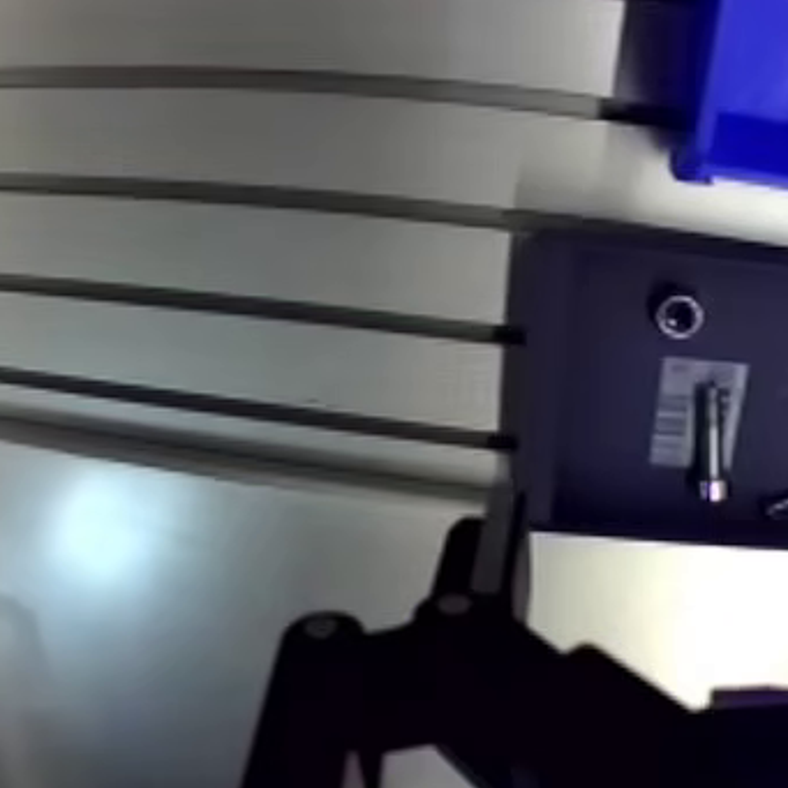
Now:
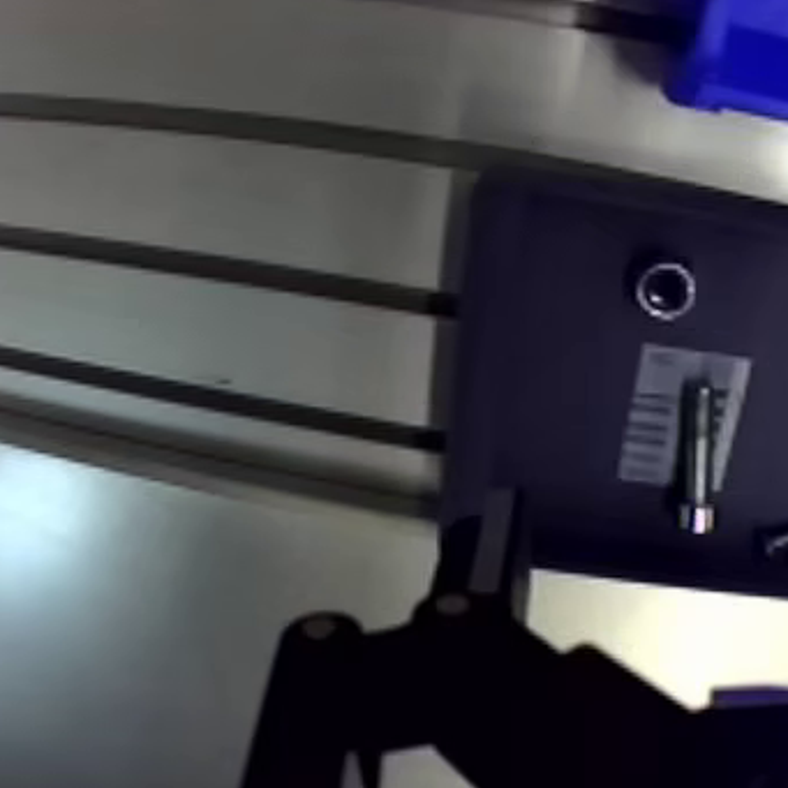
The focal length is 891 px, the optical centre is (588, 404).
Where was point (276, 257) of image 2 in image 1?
[372, 304]
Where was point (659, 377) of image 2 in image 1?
[677, 382]
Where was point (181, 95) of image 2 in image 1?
[288, 179]
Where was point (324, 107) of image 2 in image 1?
[407, 186]
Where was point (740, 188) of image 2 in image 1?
[731, 234]
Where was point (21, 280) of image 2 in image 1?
[151, 330]
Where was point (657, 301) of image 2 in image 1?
[673, 324]
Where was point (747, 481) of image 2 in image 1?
[750, 459]
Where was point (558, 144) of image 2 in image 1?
[590, 208]
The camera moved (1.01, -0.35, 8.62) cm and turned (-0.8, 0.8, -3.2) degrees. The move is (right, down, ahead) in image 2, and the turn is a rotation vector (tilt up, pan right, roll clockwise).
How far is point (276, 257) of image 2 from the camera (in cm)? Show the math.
Match in image 1: (372, 304)
Lens distortion: too large to triangulate
Depth by eye ≈ 28.0 cm
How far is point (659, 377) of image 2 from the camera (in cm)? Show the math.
Match in image 1: (677, 382)
Lens distortion: small
Corrected for the turn = (677, 382) rotated by (0.8, -0.8, 3.2) degrees = (666, 374)
Disparity in x = 666 − 659 = 7 px, too small to triangulate
Depth by eye ≈ 28.9 cm
